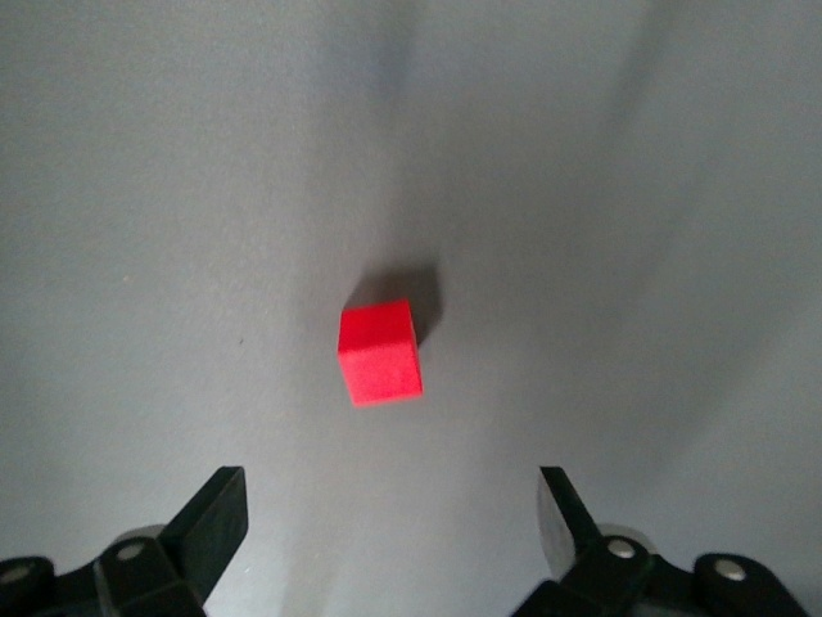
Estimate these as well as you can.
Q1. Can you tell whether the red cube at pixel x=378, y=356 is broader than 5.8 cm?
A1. no

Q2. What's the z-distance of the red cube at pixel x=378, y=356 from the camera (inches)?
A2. approximately 9.0 in

